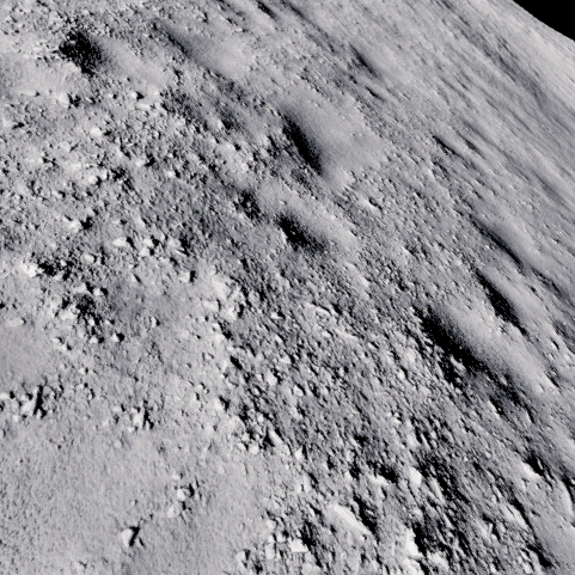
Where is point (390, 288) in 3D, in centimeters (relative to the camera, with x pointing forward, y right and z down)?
(282, 78, 0)

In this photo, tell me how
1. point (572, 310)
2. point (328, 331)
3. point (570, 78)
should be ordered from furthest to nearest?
point (570, 78), point (572, 310), point (328, 331)

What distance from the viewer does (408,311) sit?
8.97 ft

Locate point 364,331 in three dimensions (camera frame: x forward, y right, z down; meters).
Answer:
(2.42, 0.49, 0.27)

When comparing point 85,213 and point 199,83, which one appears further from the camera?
point 199,83

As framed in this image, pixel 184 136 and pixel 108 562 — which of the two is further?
pixel 184 136

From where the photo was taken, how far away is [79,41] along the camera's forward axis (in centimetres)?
318

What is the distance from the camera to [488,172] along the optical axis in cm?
572

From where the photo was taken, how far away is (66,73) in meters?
2.84

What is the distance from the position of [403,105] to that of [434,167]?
6.13ft

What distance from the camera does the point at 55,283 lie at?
5.95ft

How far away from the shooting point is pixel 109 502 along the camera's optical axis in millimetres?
1407

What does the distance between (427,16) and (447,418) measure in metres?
15.1

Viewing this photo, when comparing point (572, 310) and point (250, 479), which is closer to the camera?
point (250, 479)

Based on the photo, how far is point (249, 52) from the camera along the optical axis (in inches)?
180

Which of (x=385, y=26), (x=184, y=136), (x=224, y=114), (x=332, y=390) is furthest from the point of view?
(x=385, y=26)

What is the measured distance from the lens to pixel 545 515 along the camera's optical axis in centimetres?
209

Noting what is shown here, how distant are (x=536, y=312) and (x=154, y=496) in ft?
11.7

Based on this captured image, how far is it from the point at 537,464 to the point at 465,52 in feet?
45.6

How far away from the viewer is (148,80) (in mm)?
3237

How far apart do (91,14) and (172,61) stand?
2.65 feet

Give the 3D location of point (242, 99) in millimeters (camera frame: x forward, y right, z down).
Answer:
(3714, -440, -1869)

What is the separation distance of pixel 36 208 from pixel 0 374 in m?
0.91
